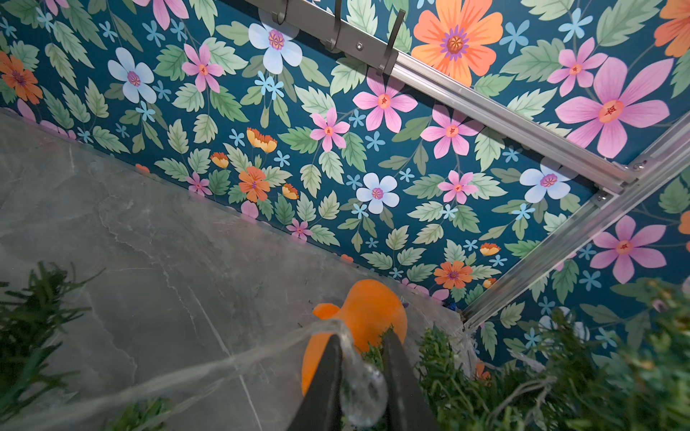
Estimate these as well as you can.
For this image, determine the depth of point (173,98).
Roughly 45.1cm from the viewpoint.
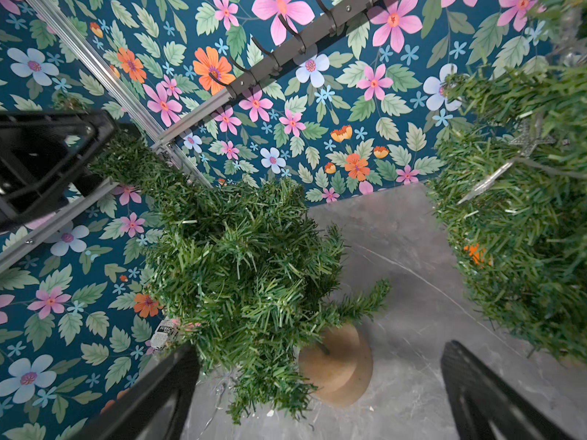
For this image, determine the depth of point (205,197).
Roughly 23.9cm from the viewpoint.
